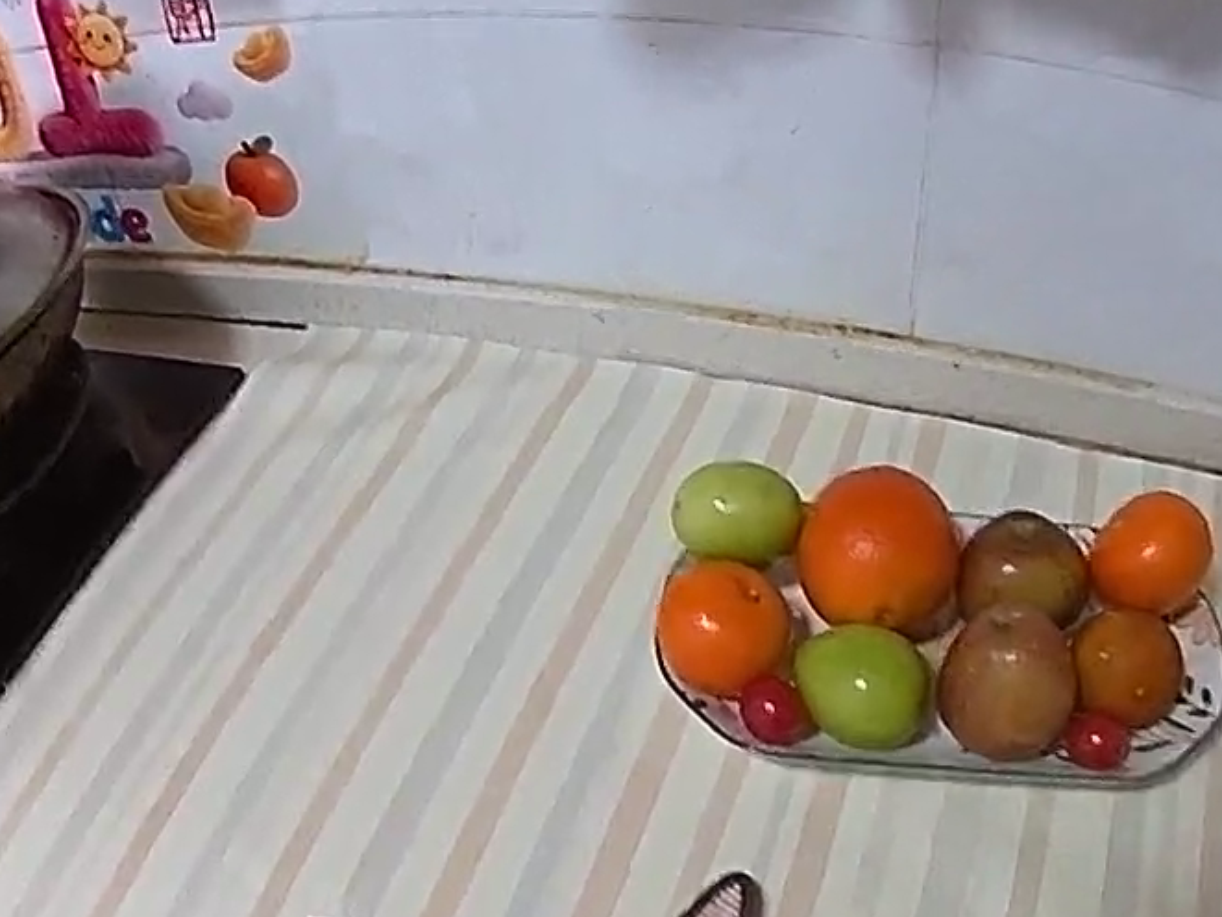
**Determine the physical width of the green fruit near (862,675). No need to be exact. Tell me briefly.**
Close to 0.06m.

**How far from the patterned fruit plate near (1160,751) is the green fruit near (862,675)? No need to be exact. Tell me briefly.**
0.15m or so.

**How far away does the green fruit near (862,675) sit from the point where this was shot? No need to be exact. Tell me briefly.**
I'd say 0.49m.

**Depth to the patterned fruit plate near (1160,751), please. No need to be exact. Tell me briefly.**
Roughly 0.50m.

